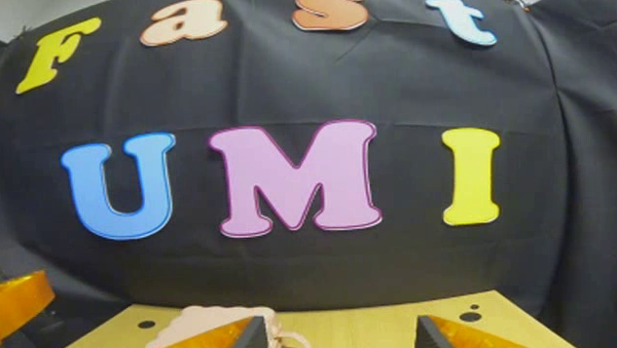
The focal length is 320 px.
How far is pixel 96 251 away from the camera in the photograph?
68.1 cm

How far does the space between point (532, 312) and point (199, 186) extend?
3.499ft

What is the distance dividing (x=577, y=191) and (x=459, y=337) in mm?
931

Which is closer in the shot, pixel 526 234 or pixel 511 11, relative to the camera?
pixel 526 234

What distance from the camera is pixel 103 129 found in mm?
676

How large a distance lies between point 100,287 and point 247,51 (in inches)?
33.13

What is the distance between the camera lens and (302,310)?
0.726m

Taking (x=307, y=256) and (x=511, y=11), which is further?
(x=511, y=11)

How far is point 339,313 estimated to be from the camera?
0.723 m

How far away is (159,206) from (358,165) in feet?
1.615

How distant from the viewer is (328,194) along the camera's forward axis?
27.28 inches

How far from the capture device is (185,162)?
70.9cm

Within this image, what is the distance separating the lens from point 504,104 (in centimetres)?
73.3

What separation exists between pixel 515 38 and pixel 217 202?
3.588 ft

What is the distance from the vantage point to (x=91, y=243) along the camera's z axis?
67.7 centimetres

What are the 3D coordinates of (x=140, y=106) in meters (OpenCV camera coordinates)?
(-0.442, -0.211, 0.716)

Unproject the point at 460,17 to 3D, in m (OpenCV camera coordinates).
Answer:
(0.473, -0.601, 0.802)

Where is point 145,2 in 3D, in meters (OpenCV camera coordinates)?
(-0.511, -0.617, 0.721)

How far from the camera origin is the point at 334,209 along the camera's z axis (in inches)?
27.20

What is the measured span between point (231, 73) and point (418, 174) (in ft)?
1.786

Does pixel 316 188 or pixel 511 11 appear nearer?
pixel 316 188
